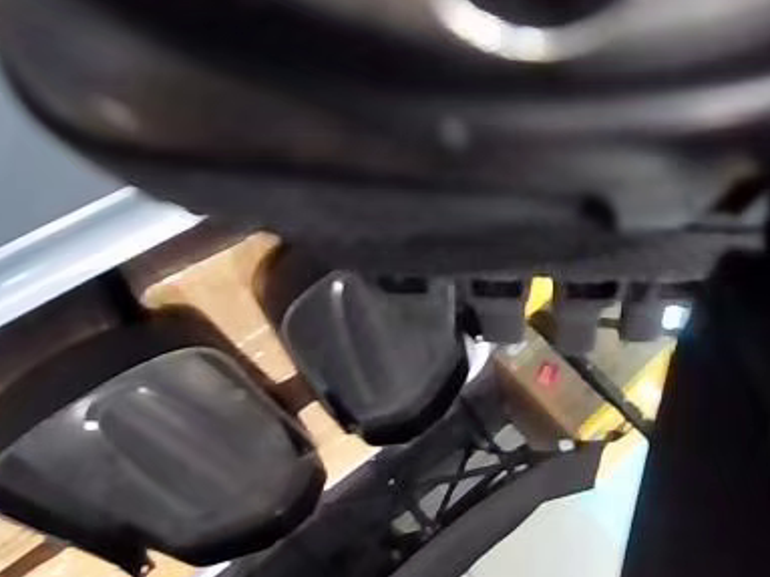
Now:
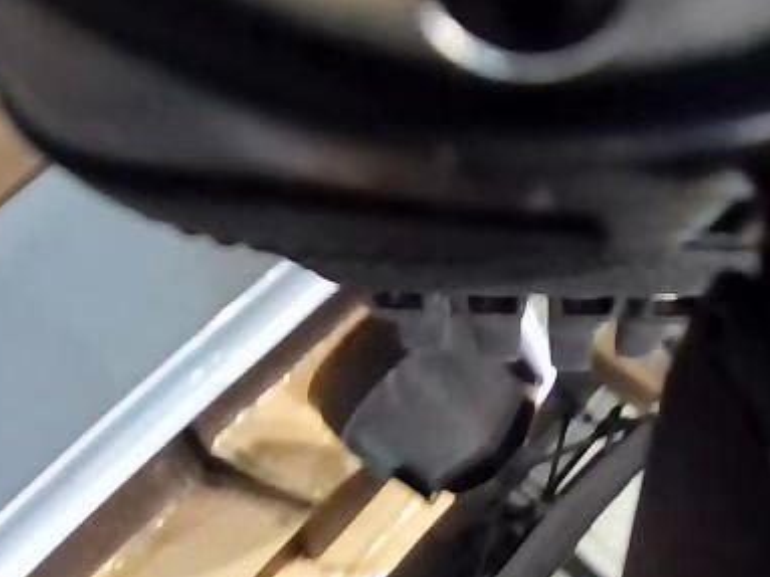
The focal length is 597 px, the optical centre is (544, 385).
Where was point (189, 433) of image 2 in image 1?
[107, 277]
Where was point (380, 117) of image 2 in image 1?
moved
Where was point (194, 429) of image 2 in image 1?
[121, 277]
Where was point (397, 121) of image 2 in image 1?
moved
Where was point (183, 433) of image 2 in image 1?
[99, 276]
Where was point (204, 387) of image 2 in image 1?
[140, 221]
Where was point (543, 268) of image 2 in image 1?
on the gripper
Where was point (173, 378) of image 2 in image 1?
[105, 209]
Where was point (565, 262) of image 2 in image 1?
on the gripper
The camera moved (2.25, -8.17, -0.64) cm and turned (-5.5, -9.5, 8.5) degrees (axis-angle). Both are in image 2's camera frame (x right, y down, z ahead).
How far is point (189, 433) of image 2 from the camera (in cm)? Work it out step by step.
In image 1: (107, 277)
Lens distortion: small
Without the rotation = (107, 277) rotated by (5.5, 9.5, -8.5) degrees = (224, 285)
Disparity in y = 285 − 433 = -148 px
Pixels from centre = 285 − 385 = -100 px
Depth = (focal length × move down − pixels from centre × move ahead) ÷ disparity = (597 × (-8.17) − (-100) × (-0.64)) ÷ (-148) = (-4877.49 − 64) ÷ (-148) = -4941.49 ÷ (-148) = 33.4 cm
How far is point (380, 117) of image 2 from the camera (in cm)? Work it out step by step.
In image 1: it moved, so can't triangulate
Estimated depth ≈ 4.5 cm
